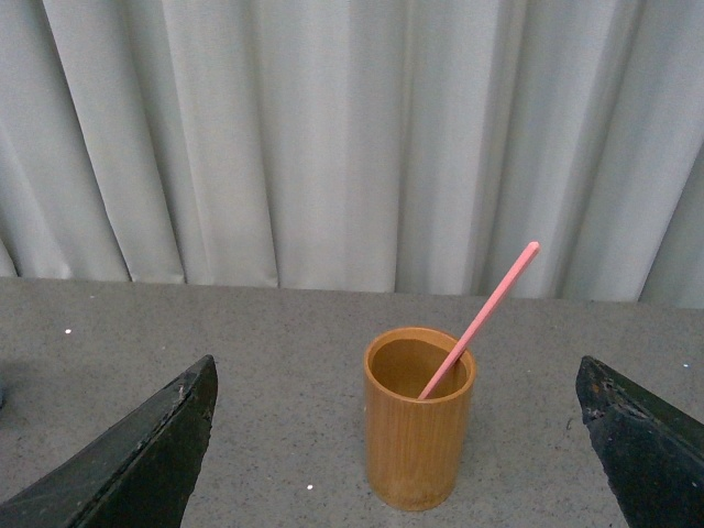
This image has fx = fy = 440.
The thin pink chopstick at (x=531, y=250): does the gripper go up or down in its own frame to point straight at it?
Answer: down
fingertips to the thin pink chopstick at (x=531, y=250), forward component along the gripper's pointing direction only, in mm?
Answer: 186 millimeters
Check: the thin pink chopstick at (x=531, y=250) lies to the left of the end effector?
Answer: no
